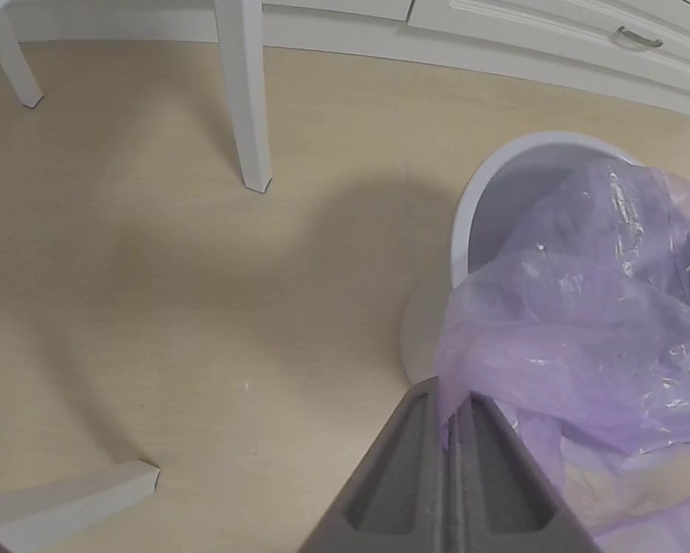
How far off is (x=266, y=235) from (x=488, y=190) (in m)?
0.280

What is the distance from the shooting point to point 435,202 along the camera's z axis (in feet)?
1.562

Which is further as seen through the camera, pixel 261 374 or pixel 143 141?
pixel 143 141

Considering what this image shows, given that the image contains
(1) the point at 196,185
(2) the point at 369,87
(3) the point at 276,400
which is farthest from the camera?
(2) the point at 369,87

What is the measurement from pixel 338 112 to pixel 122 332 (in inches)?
14.83

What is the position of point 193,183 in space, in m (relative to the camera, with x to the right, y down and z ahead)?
(-0.185, -0.103, 0.449)

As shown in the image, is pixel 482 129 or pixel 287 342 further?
pixel 482 129

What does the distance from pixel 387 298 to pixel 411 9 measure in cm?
39.2

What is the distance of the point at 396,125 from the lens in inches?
19.97

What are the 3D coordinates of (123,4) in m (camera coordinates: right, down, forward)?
(-0.337, -0.350, 0.433)

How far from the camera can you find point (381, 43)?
20.10 inches

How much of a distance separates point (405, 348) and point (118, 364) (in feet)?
0.953

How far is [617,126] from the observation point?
1.870 feet

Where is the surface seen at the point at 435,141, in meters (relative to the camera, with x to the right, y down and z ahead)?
(0.123, -0.189, 0.505)

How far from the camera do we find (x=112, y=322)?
1.286ft

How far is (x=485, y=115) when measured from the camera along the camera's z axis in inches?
21.00

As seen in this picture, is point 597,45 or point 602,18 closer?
point 602,18

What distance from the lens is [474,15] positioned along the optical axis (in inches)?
17.16

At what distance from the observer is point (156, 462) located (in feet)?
1.170

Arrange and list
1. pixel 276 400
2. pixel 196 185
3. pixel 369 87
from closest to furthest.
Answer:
1. pixel 276 400
2. pixel 196 185
3. pixel 369 87

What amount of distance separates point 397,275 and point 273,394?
184mm

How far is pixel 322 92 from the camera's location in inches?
20.08

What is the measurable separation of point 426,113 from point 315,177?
0.200 metres
